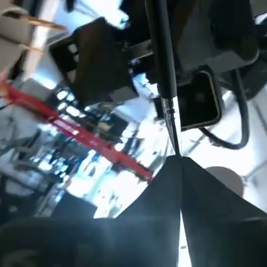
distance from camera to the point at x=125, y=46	17.9 centimeters
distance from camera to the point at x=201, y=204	6.5 centimeters
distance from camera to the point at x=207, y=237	6.1 centimeters
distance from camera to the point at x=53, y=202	288.8 centimeters
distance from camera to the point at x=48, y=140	358.5 centimeters
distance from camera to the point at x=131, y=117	420.8 centimeters
